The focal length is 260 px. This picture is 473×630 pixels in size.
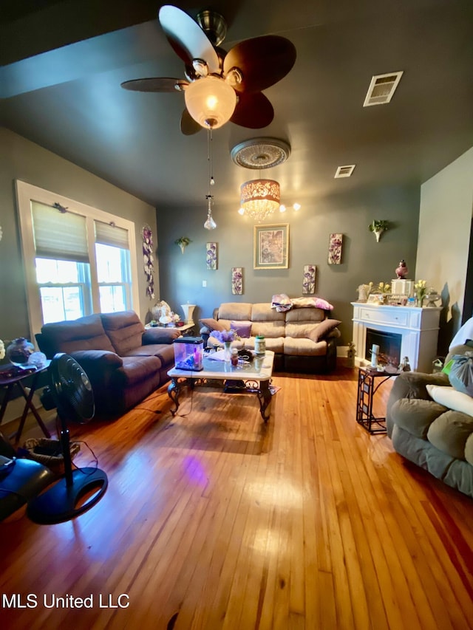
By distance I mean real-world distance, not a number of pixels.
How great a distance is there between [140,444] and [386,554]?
1.74m

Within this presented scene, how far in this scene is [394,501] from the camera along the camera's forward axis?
152 centimetres

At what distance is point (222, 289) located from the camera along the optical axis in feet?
15.9

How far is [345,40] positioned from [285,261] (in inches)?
124

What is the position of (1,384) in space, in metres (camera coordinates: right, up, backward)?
(-1.66, -0.49, -1.80)

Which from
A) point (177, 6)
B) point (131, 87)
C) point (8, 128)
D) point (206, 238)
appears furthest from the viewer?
point (206, 238)

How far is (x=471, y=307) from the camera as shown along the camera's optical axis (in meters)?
2.89

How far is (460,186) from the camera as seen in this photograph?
9.66 ft

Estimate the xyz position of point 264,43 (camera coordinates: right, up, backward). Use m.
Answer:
(0.12, 1.19, -1.12)

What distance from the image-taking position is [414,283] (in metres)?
3.68

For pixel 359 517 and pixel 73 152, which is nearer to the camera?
pixel 359 517

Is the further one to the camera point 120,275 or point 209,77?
point 120,275

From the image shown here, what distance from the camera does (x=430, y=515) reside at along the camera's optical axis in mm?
1431

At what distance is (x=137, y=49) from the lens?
1.33 meters

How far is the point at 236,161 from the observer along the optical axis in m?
2.80

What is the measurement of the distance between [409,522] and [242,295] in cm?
382

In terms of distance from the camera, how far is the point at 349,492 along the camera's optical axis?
1.59m

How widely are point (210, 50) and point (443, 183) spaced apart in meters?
3.53

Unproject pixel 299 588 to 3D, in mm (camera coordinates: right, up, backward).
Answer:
(271, -1171, -1095)

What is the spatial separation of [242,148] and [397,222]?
289cm

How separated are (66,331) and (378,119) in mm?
3526

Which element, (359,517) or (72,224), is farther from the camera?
(72,224)

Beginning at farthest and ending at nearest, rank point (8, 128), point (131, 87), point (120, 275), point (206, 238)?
point (206, 238), point (120, 275), point (8, 128), point (131, 87)
